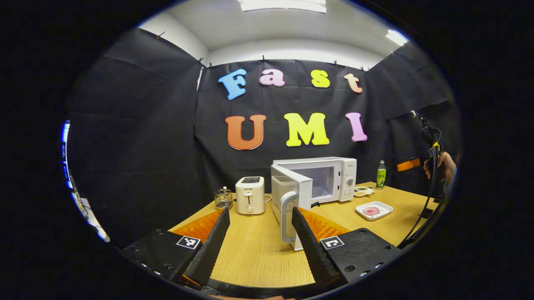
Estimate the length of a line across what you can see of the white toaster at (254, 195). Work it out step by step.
Real span: about 11.1 cm
Opposite edges: (236, 196), (264, 195)
Span in pixels = sqrt((264 - 236)^2 + (196 - 195)^2) = 28 px
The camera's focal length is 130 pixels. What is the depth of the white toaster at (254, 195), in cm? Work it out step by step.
Depth = focal length * real span / span in pixels = 130 * 11.1 / 28 = 51.5 cm
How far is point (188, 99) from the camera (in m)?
0.799
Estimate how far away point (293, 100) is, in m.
0.966
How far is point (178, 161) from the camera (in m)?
0.726
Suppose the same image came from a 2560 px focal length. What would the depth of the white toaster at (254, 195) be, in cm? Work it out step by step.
Depth = focal length * real span / span in pixels = 2560 * 11.1 / 28 = 1014.9 cm
